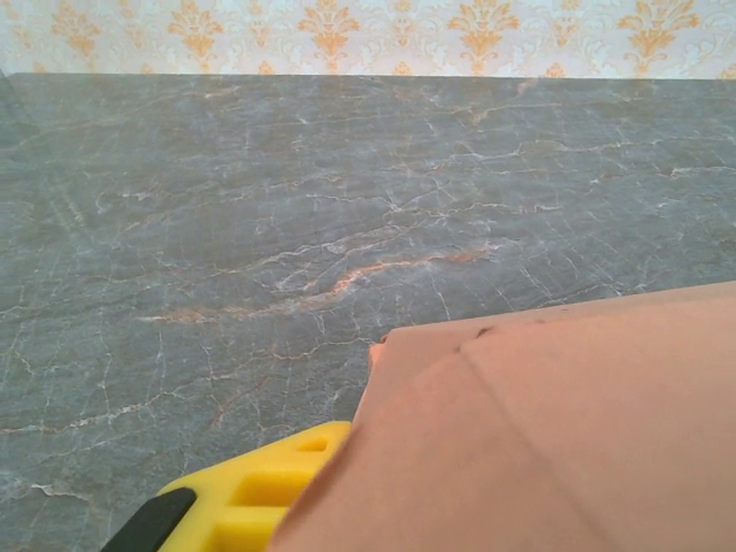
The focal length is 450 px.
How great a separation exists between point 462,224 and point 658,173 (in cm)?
13.3

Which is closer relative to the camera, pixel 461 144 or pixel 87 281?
pixel 87 281

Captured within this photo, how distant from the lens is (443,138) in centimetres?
32.6

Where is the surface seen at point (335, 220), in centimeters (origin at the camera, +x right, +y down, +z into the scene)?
(-1.6, -3.3, 26.3)

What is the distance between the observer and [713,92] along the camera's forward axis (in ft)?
1.158

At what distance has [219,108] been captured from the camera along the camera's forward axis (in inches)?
15.44

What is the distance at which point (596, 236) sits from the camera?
0.778 feet

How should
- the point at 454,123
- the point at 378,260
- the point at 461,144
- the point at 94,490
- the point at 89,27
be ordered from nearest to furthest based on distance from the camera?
1. the point at 94,490
2. the point at 378,260
3. the point at 461,144
4. the point at 454,123
5. the point at 89,27

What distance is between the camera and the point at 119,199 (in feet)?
0.966

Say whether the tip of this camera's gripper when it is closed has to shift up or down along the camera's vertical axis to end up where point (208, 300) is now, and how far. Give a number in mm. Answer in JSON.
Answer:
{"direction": "up", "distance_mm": 23}

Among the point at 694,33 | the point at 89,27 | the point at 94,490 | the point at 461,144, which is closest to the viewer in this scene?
the point at 94,490

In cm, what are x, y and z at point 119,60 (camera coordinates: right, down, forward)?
(-27.0, -24.0, 49.7)

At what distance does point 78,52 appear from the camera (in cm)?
50.0

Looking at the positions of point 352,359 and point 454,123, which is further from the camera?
point 454,123

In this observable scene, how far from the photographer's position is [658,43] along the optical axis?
383mm

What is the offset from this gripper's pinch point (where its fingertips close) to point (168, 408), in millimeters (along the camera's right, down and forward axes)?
(-78, 18, 85)

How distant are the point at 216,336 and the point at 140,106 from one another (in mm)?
306

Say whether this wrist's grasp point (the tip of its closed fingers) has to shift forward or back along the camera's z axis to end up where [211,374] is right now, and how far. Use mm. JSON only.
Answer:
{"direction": "forward", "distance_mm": 96}

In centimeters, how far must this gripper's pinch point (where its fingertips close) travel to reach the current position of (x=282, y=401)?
9.2

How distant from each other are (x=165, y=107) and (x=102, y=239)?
7.55 inches

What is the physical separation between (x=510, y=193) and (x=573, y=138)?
8.7 centimetres

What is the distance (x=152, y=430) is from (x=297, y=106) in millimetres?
296

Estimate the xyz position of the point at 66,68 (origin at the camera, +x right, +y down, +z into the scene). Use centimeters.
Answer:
(-34.4, -24.2, 51.9)

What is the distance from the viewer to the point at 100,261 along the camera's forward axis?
0.249m

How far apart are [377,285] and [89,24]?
477mm

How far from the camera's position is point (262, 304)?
21.7 cm

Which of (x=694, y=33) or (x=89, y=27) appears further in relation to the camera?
(x=89, y=27)
